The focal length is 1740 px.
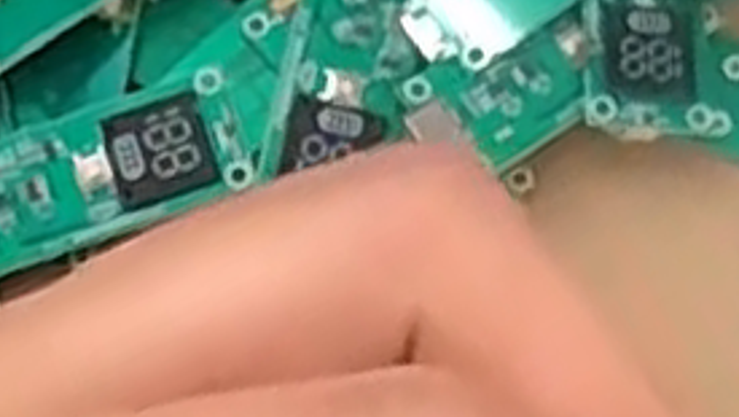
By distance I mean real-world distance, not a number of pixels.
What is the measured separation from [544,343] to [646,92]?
12.3 centimetres

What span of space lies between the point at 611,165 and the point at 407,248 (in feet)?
0.42

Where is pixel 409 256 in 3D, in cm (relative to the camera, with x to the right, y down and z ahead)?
(0.3, 0.4, 13.3)

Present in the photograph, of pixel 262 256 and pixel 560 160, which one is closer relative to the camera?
pixel 262 256

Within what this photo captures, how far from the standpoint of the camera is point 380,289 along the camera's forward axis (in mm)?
132

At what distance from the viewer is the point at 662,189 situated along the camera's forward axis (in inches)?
10.12

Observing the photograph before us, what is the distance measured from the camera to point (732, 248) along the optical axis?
25.6cm

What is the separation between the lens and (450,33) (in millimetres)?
254

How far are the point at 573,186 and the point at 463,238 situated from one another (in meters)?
0.12

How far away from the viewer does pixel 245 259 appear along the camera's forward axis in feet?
0.44

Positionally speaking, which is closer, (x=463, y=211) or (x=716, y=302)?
(x=463, y=211)

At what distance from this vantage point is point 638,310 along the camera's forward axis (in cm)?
25.3

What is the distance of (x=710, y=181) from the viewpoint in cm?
25.8

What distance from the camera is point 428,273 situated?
133 millimetres

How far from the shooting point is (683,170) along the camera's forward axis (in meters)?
0.26

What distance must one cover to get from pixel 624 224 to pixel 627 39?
2.7 centimetres

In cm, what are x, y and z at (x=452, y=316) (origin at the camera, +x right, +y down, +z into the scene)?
(0.6, 0.8, 13.3)

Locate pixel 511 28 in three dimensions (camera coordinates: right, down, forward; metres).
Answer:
(0.021, -0.026, 0.254)

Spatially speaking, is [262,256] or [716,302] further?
[716,302]

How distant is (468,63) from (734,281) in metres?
0.05
